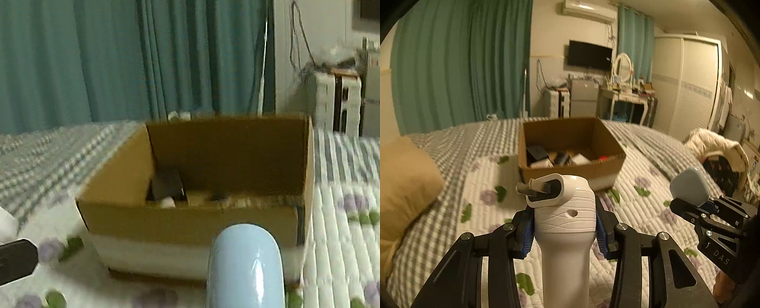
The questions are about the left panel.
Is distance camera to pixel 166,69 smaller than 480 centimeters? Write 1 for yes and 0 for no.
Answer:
1
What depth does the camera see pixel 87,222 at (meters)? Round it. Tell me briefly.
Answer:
Pixel 87,222 lies at roughly 0.32 meters from the camera.
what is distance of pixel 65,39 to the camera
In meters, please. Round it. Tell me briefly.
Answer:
From where the picture was taken, pixel 65,39 is about 1.53 meters away.
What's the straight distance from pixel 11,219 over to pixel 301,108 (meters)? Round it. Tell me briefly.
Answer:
Between pixel 11,219 and pixel 301,108, the distance is 2.25 meters.
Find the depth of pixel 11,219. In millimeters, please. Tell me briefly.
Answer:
From the viewpoint of this photo, pixel 11,219 is 158 millimeters away.
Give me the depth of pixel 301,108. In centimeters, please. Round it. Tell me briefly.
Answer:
Looking through the camera, pixel 301,108 is about 222 centimeters away.
